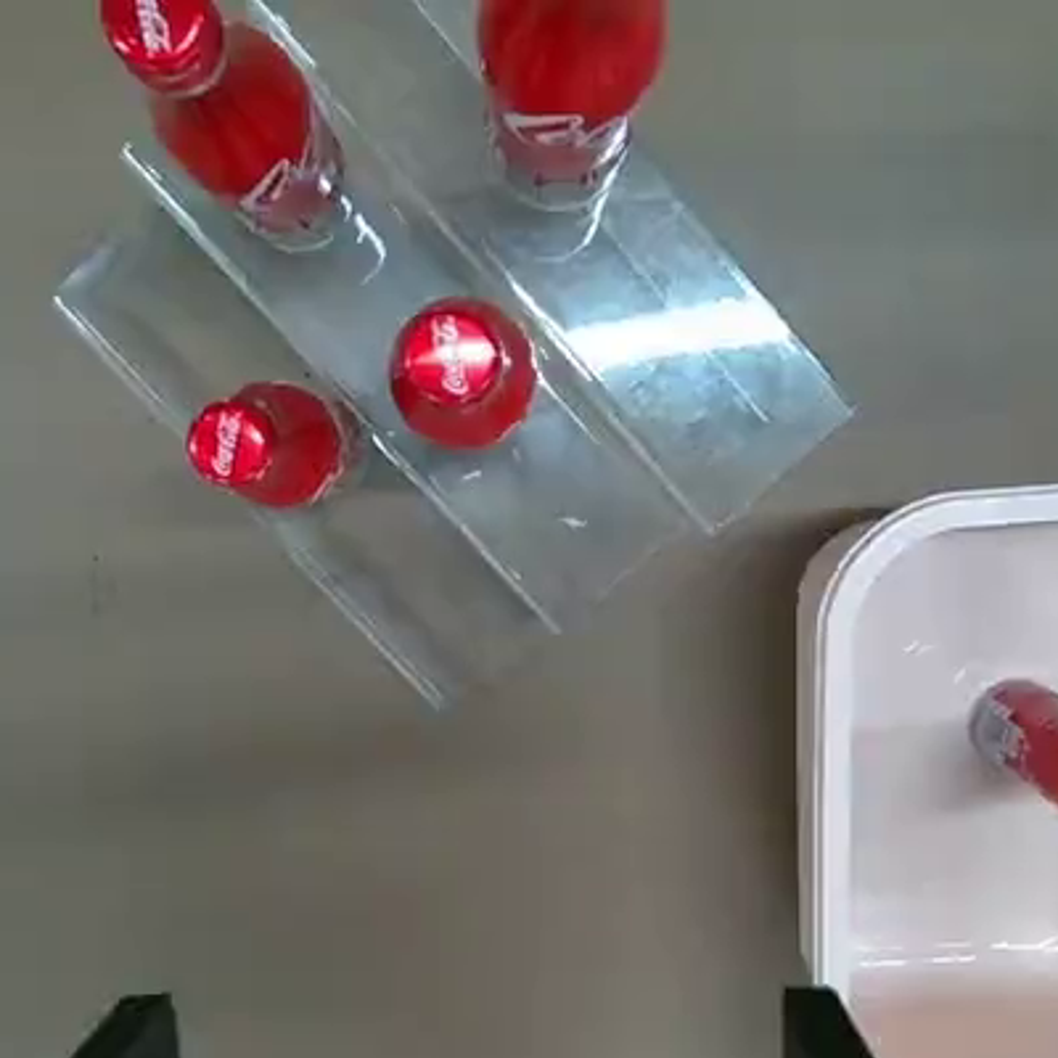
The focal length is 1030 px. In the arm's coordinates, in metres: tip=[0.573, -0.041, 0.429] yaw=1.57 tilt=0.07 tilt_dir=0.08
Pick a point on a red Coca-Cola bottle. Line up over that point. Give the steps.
Red Coca-Cola bottle: at (569, 64)
Spot straight below the gripper: (528, 599)
Error right in the picture ≈ 0.017 m
Error up in the picture ≈ 0.180 m
Picture right, in the arm's axes = (cos(yaw), sin(yaw)) = (cos(1.57), sin(1.57)) = (0.001, 1.000)
Picture up, in the arm's axes = (-sin(yaw), cos(yaw)) = (-1.000, 0.001)
Move = error right * picture right + error up * picture up = 0.017 * (0.001, 1.000) + 0.180 * (-1.000, 0.001) = (-0.180, 0.017) m
Target = tip + move = (0.573, -0.041) + (-0.180, 0.017) = (0.393, -0.024) m
Distance to move = sqrt((-0.180)^2 + 0.017^2) = 0.181 m
Lined up before the move (within 0.02 m)? 0.181 >= 0.02, so no
